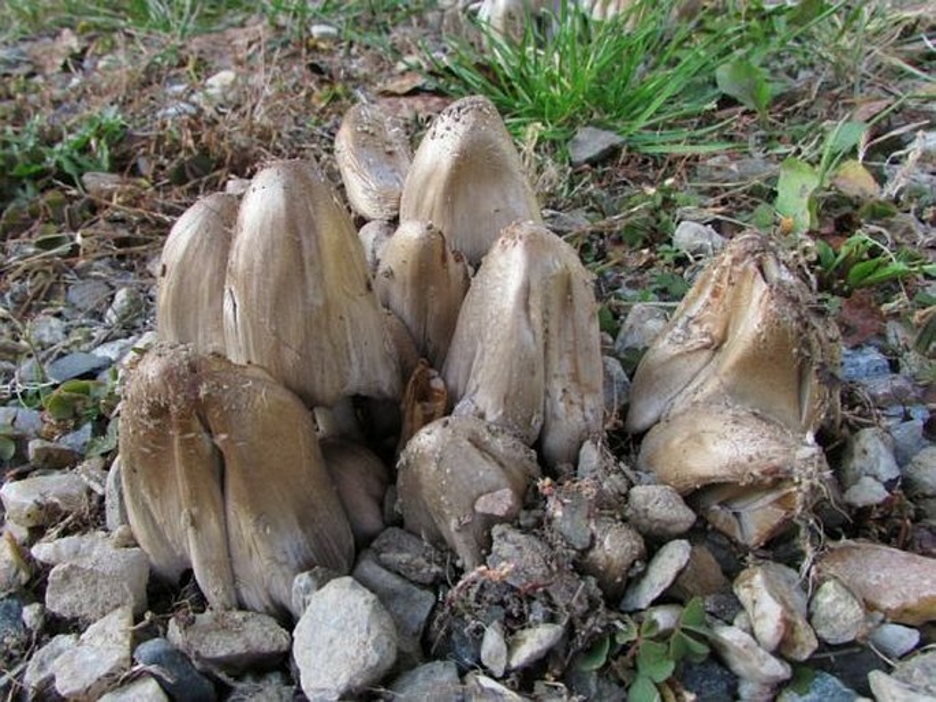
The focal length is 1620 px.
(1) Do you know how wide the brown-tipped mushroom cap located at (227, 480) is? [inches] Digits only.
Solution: 2.5
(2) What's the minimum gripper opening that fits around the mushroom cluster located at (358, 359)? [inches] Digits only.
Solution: 4.6
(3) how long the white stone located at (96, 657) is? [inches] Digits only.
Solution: 0.9
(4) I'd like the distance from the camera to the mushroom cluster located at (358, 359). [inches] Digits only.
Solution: 14.4
